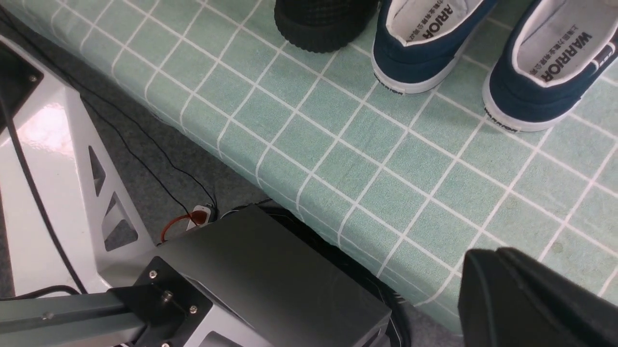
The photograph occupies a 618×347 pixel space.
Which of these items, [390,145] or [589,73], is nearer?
[589,73]

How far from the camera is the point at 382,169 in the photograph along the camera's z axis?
15.01 inches

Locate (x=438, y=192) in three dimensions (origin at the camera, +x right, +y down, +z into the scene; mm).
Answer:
(101, 9, 369)

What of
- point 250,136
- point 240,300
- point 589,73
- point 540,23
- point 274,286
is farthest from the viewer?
point 274,286

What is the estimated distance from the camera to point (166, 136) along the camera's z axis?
1.369m

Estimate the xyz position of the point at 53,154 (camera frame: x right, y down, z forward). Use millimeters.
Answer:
(-293, -30, 488)

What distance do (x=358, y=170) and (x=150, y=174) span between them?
3.693ft

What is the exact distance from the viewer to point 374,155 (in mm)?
385

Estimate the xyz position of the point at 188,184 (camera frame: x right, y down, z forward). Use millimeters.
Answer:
(-395, 8, 1337)

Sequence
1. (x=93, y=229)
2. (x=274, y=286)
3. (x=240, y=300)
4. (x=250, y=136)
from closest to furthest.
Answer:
(x=250, y=136) < (x=93, y=229) < (x=240, y=300) < (x=274, y=286)

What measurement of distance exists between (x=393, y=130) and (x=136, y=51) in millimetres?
274

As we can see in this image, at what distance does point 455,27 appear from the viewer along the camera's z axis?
1.056ft

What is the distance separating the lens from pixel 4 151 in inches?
18.73

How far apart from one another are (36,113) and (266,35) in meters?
0.267

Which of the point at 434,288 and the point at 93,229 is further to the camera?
the point at 93,229

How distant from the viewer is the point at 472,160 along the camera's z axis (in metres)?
0.369

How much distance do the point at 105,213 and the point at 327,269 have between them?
590 millimetres

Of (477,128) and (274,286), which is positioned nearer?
(477,128)

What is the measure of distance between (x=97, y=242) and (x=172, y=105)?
219 mm

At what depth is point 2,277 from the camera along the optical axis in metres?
1.347

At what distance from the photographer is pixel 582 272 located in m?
0.338

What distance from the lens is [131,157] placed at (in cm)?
138.3

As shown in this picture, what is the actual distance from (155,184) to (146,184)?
29 mm
